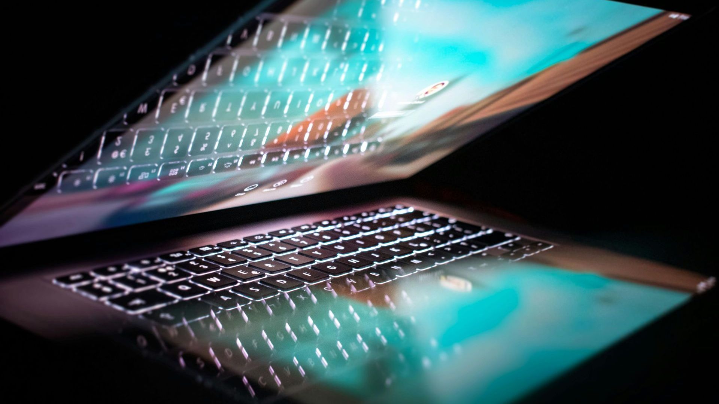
the keycap at (179, 312) range from camera ... 463 millimeters
depth to the laptop keyboard at (297, 298) ... 496 millimeters
estimated 3D distance, the keycap at (179, 312) to the laptop keyboard at (297, 298) ... 63 millimeters
camera depth of the surface at (536, 25) ... 566 millimeters
camera depth of the surface at (19, 166) ... 447 millimeters
camera-nearest of the surface at (374, 51) and the surface at (107, 101) ... the surface at (107, 101)
dist the surface at (19, 166) to the surface at (536, 25) ... 294 millimeters
